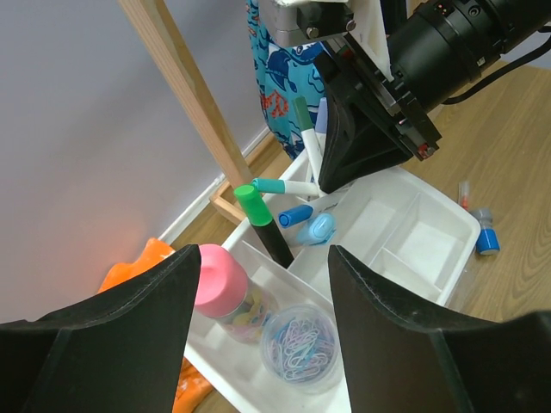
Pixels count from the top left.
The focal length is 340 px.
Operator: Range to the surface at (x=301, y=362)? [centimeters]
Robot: Approximately 25.1 cm
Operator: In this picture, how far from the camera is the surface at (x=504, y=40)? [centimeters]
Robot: Approximately 19.2 cm
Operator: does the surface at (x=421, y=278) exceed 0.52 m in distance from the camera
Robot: No
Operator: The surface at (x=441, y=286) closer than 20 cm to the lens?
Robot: No
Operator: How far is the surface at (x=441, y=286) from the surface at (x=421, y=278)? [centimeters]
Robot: Approximately 2.0 cm
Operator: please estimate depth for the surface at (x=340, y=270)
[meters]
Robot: Approximately 0.125 m
